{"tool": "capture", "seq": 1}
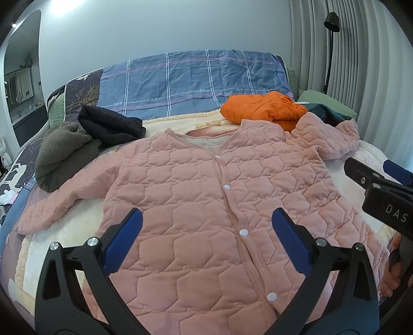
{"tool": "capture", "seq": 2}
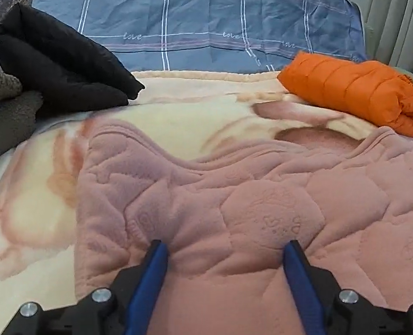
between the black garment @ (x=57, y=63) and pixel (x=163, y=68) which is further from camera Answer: Pixel (x=163, y=68)
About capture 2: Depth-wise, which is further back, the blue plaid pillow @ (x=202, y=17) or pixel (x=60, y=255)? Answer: The blue plaid pillow @ (x=202, y=17)
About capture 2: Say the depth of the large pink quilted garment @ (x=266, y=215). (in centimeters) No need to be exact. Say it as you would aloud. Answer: Thirteen centimetres
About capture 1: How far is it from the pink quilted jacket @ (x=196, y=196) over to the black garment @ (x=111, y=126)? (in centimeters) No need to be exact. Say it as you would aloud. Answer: Forty-six centimetres
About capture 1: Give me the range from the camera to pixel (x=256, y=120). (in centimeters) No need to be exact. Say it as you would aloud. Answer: Forty-three centimetres
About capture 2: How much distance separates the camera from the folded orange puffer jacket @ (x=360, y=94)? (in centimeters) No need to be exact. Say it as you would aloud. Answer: Thirty-nine centimetres
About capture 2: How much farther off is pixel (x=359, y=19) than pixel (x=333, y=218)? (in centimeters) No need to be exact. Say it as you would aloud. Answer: Ninety-one centimetres
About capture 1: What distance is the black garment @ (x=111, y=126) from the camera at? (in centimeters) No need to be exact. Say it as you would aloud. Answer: Fifty-one centimetres
